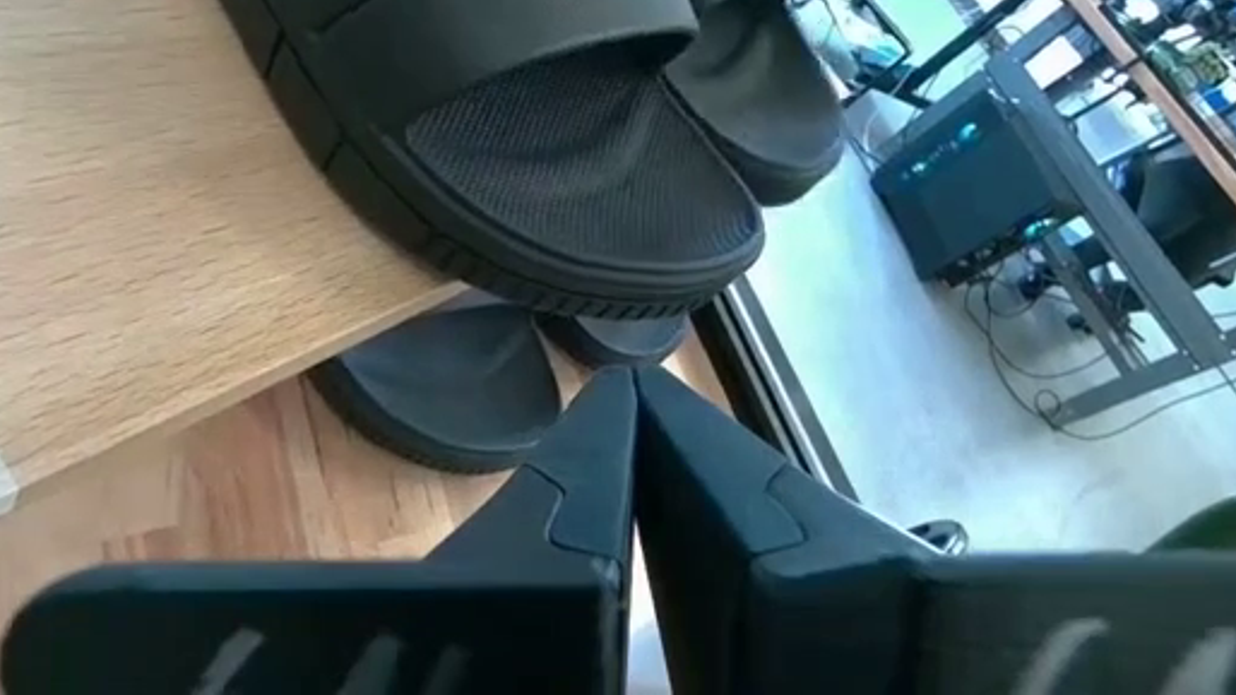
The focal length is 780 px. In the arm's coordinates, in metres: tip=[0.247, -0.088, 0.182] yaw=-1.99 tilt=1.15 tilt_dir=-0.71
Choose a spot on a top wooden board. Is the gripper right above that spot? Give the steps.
Top wooden board: pixel (22, 191)
Where the gripper would land: (474, 521)
Offset right in the image ≈ -0.088 m
Offset up in the image ≈ 0.036 m
Image right, in the arm's axes = (cos(yaw), sin(yaw)) = (cos(-1.99), sin(-1.99)) = (-0.407, -0.913)
Image up, in the arm's axes = (-sin(yaw), cos(yaw)) = (0.913, -0.407)
Move = offset right × image right + offset up × image up = -0.088 × (-0.407, -0.913) + 0.036 × (0.913, -0.407) = (0.069, 0.066) m
Target = tip + move = (0.247, -0.088) + (0.069, 0.066) = (0.316, -0.022) m
Distance to move = √(0.069² + 0.066²) = 0.095 m
Lined up (within 0.02 m)? 0.095 ≥ 0.02, so no
